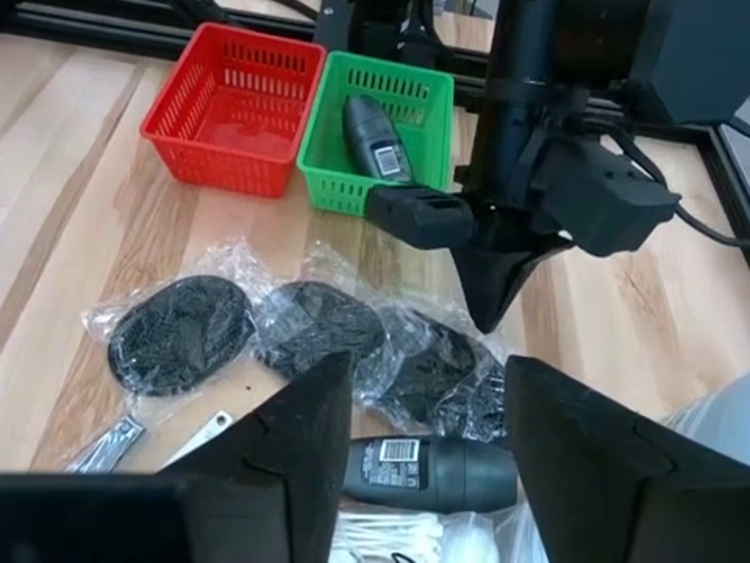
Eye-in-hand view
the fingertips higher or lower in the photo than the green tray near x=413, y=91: lower
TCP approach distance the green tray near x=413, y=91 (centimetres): 40
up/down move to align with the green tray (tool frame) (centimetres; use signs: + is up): +6
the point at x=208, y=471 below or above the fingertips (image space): below
